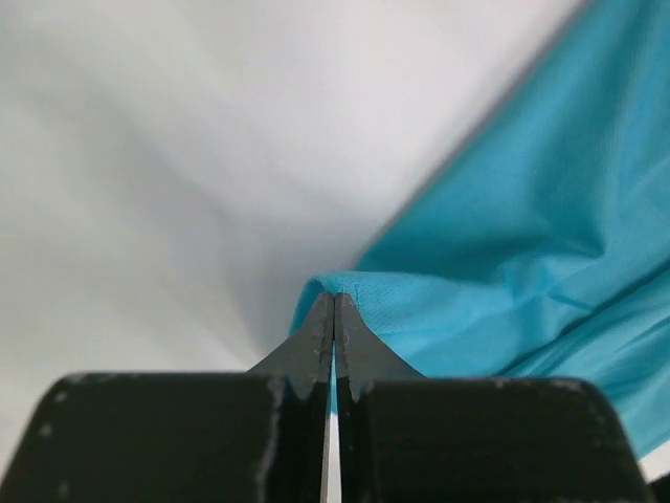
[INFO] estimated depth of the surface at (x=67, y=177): 0.211 m
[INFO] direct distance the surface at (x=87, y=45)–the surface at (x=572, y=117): 0.235 m
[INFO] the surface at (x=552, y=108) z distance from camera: 0.199 m
